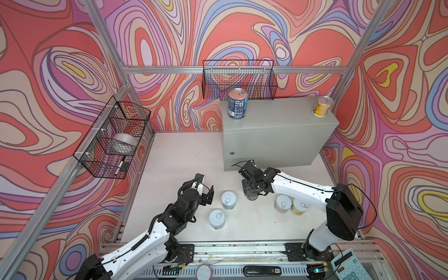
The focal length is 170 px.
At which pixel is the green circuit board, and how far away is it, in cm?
(167, 271), 72.1 cm
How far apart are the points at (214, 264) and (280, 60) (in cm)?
104.9
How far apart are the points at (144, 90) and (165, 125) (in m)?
0.285
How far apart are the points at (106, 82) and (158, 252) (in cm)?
78.1
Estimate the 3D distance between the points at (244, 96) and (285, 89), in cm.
46.1
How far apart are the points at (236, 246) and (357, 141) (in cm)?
79.0
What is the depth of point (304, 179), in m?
0.991
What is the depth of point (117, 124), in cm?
77.8
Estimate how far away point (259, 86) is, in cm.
104.5
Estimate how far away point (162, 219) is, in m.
0.578
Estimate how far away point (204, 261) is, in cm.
72.8
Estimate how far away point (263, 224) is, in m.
0.829
